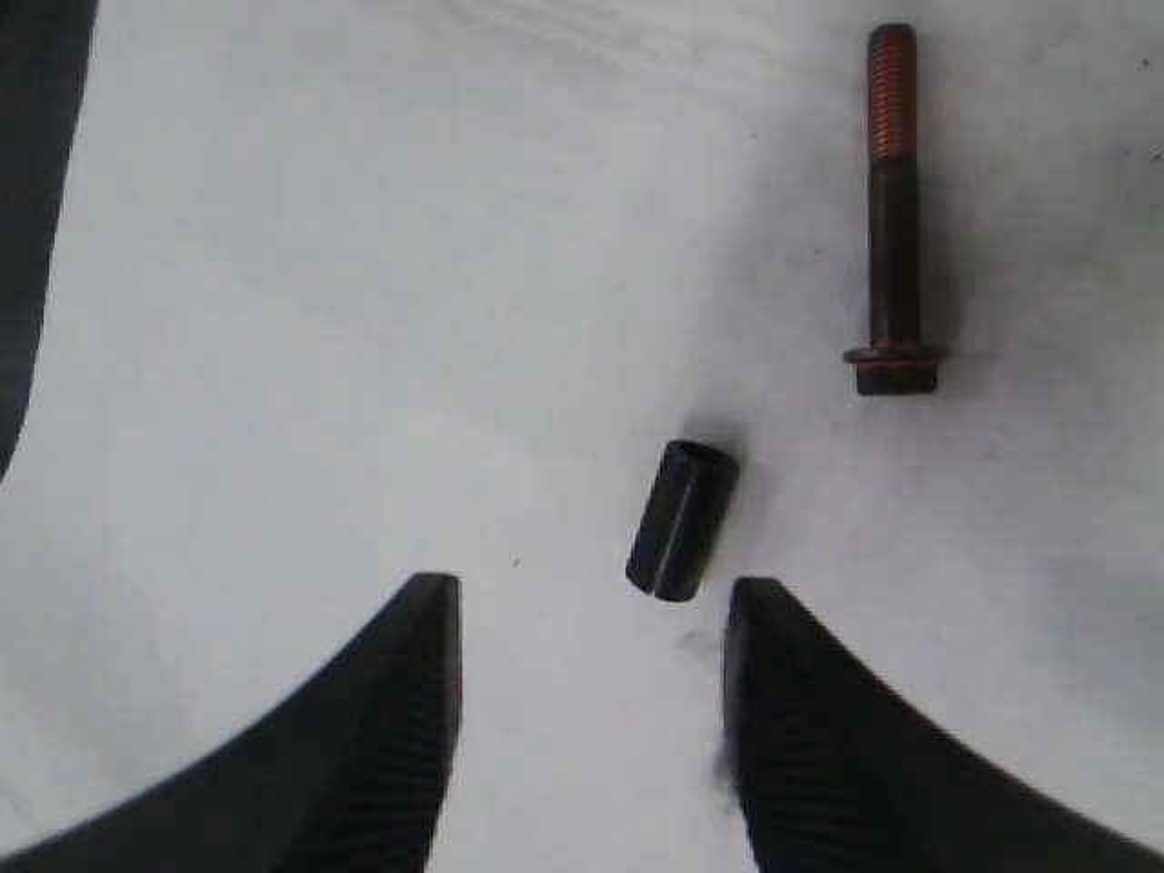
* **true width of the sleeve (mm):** 18
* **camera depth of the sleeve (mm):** 201
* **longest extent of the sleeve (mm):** 36
